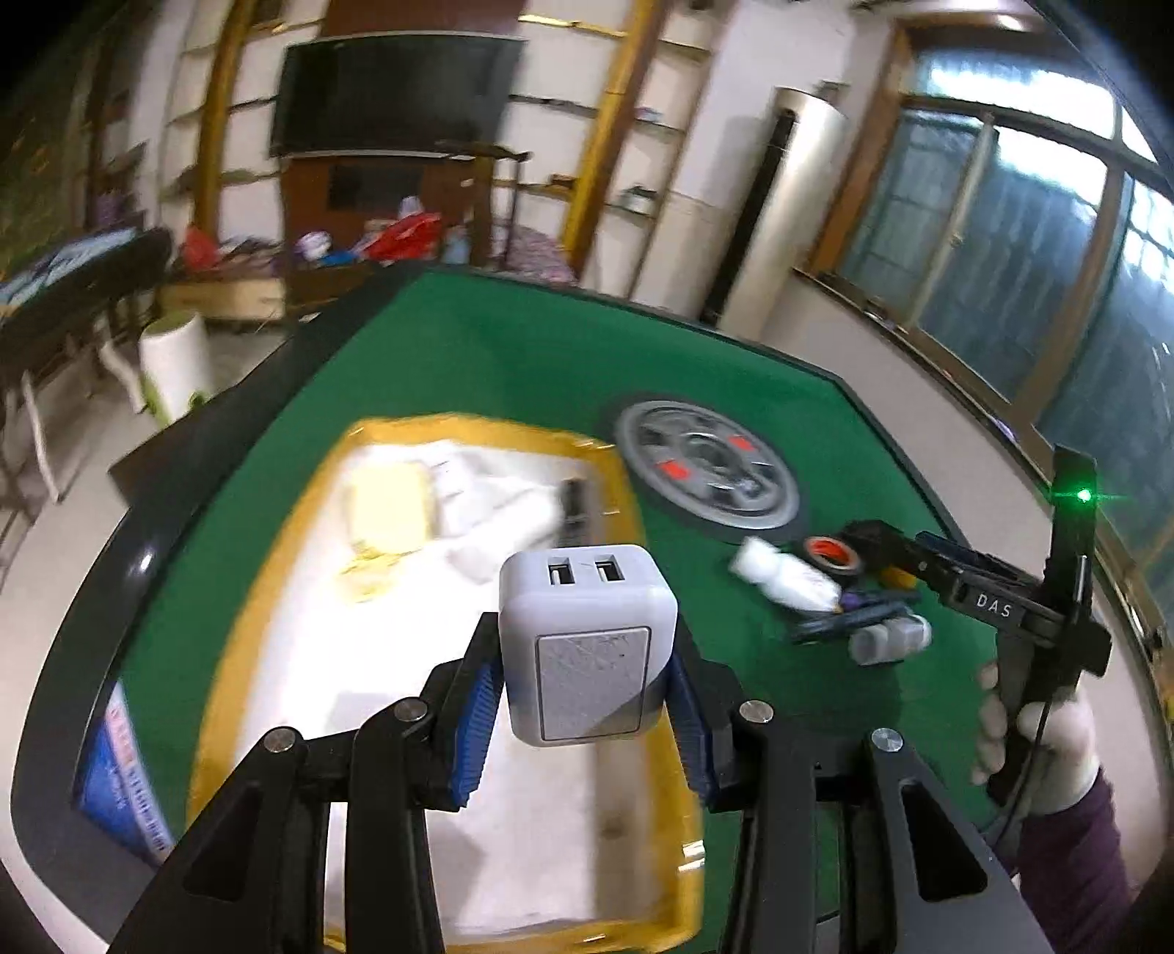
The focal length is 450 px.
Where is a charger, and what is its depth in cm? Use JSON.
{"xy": [588, 646], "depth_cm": 9.2}
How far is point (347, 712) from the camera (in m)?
0.172
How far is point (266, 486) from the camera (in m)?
0.253
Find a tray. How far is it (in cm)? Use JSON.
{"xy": [243, 646], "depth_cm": 15.2}
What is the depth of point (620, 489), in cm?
28.3
